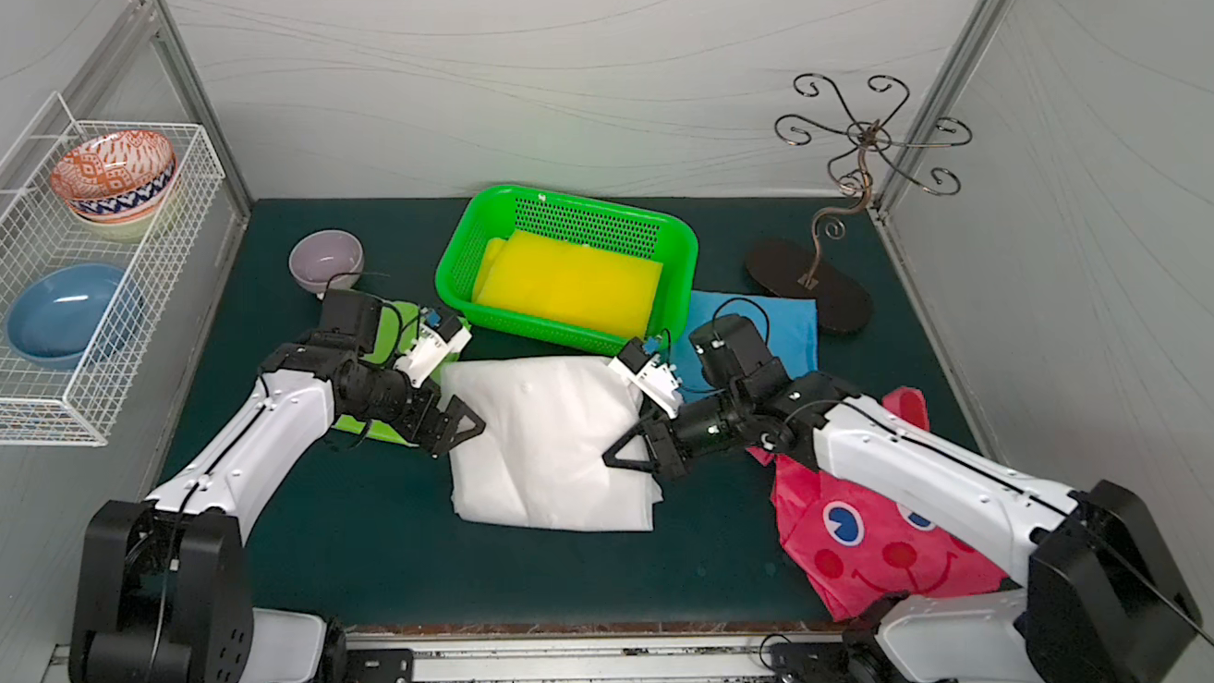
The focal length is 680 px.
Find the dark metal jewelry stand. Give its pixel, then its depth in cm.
(820, 286), 109.7 cm
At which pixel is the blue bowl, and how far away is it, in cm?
(54, 318), 67.1 cm
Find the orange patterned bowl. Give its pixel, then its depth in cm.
(120, 176), 75.0 cm
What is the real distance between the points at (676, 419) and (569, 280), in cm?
41.3
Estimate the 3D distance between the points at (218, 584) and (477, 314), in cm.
63.6
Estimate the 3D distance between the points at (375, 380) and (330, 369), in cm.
12.2
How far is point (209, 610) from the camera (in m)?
0.418
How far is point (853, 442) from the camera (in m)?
0.562
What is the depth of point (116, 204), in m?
0.680
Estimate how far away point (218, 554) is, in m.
0.422
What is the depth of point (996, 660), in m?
0.529
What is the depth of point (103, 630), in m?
0.424
